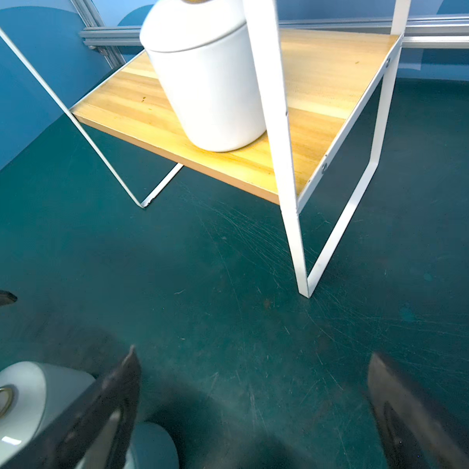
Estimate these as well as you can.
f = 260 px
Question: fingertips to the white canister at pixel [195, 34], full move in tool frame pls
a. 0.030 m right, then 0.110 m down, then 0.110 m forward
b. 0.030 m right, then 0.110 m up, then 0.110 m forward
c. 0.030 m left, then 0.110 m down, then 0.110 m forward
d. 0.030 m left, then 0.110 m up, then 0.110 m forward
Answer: d

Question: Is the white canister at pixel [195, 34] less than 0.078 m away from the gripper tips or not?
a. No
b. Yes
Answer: a

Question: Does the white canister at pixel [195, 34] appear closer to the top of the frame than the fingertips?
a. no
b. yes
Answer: b

